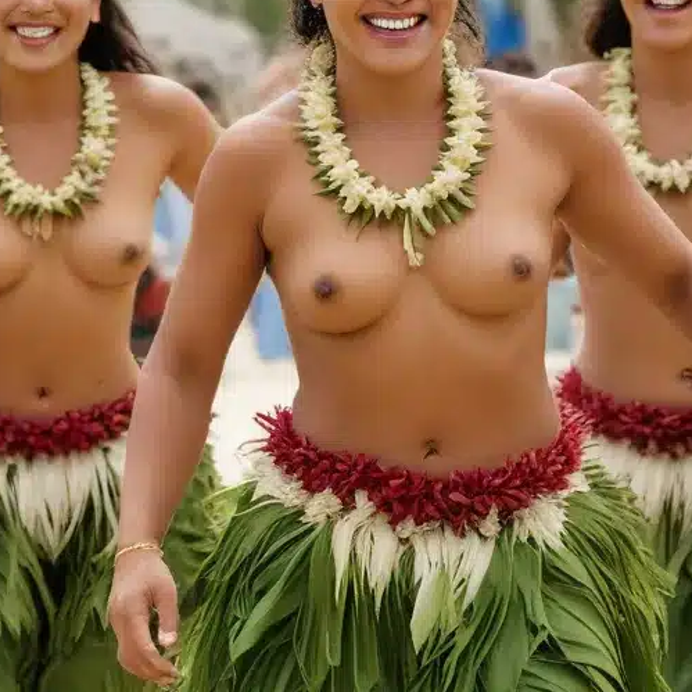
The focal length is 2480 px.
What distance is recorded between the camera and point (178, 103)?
14.5ft

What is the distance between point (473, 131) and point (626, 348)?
3.41 feet

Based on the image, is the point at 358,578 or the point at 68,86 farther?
the point at 68,86

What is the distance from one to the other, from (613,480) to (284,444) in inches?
19.2

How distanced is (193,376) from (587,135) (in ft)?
2.05

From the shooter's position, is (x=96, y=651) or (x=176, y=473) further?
(x=96, y=651)

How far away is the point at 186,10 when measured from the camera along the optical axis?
26.9 m

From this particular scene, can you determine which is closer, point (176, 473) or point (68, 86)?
point (176, 473)

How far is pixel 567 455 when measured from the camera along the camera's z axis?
339 centimetres

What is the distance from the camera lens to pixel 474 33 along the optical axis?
3606 millimetres

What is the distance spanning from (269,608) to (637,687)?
51cm

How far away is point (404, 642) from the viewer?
3263 millimetres

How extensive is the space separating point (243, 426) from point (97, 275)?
8798mm

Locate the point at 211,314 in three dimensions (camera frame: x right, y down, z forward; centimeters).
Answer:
(-18, -4, 330)

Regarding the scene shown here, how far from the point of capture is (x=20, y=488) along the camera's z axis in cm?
414

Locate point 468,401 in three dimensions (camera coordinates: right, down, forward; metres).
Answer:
(0.16, 0.07, 3.29)

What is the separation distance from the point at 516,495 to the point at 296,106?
0.61 m

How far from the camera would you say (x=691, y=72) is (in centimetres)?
441

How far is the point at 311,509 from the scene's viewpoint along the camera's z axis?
130 inches

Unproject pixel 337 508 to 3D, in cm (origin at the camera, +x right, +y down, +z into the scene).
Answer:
(-1, 21, 328)

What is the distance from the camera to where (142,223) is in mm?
4308
